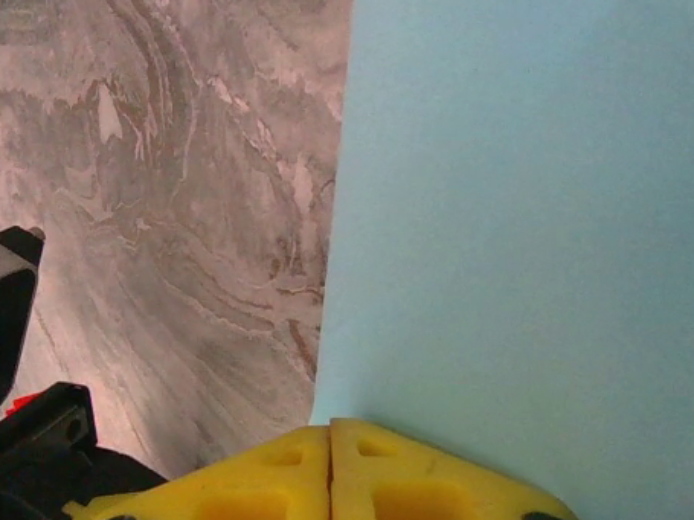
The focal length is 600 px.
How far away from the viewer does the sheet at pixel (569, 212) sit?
0.061 m
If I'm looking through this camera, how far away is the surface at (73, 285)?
0.253 m
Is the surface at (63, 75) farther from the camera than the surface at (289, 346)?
Yep
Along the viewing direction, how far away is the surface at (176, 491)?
0.071 m
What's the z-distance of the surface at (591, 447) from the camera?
0.064 m
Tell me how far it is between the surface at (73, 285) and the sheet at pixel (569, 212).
0.238 m
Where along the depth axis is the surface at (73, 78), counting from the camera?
0.198 m
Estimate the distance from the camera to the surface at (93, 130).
0.191 m
